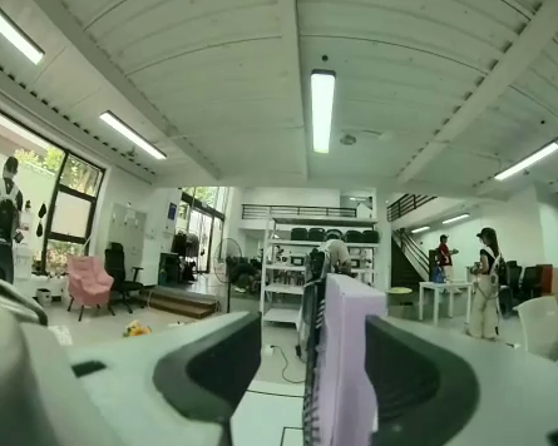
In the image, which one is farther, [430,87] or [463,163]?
[463,163]

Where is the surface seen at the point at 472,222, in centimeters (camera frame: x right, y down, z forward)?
(489.9, -3.2, 337.0)

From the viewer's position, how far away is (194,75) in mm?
1695

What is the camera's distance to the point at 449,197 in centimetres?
304.4

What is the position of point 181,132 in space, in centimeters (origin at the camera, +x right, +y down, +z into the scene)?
(-155.6, -139.9, 272.2)

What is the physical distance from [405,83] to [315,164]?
2.10 meters

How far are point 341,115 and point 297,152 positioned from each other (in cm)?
106.9

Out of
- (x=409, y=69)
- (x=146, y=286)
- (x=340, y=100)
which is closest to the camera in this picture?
(x=409, y=69)

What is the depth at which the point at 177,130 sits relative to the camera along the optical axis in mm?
2690

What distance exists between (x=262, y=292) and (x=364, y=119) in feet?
9.52

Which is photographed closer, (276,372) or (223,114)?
(276,372)

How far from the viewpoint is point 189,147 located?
120.27 inches

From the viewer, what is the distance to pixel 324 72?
1.23m

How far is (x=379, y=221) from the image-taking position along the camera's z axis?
3249mm

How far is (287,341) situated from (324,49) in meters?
3.36

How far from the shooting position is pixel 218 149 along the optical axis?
3.21 m

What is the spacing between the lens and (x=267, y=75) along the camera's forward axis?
65.54 inches

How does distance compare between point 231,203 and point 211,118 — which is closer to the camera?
point 211,118

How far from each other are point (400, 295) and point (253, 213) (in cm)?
411.7

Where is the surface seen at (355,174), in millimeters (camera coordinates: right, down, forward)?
(1525, -994, 3564)

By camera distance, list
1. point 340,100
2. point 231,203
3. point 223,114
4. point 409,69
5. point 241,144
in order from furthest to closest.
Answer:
point 231,203 > point 241,144 > point 223,114 > point 340,100 > point 409,69

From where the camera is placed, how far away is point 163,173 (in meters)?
4.32

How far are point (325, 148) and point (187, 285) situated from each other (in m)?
4.54
